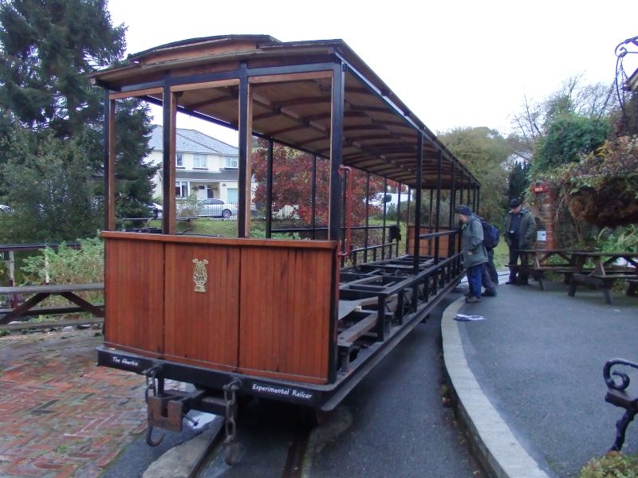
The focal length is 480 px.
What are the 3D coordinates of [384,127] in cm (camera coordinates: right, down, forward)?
(82, -139, 604)

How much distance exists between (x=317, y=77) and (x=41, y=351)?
18.1ft

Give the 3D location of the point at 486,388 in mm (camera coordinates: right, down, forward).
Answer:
(1442, 1290, 4172)

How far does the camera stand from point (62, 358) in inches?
239

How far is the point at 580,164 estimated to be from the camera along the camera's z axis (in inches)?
348

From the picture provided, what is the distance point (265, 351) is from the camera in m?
3.32

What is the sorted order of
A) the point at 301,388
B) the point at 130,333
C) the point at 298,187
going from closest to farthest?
the point at 301,388
the point at 130,333
the point at 298,187

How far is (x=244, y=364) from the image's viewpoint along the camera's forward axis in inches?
133

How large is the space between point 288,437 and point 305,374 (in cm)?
97

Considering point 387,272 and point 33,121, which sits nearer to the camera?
point 387,272

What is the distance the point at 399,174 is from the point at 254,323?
7.45 meters

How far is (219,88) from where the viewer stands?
4148 millimetres

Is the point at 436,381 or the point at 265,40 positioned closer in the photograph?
the point at 265,40

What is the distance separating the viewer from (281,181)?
13195 mm

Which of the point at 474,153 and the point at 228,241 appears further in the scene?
the point at 474,153

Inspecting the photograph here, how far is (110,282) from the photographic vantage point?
4.02m

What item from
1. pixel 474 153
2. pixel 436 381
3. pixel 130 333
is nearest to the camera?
pixel 130 333

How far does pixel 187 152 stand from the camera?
20219mm

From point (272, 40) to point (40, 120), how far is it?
1780cm

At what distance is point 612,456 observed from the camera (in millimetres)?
2658

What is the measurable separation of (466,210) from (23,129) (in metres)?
14.8

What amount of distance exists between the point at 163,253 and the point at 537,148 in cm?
1195

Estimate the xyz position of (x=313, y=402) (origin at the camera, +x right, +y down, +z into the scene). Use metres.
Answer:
(-0.04, 1.05, 3.10)
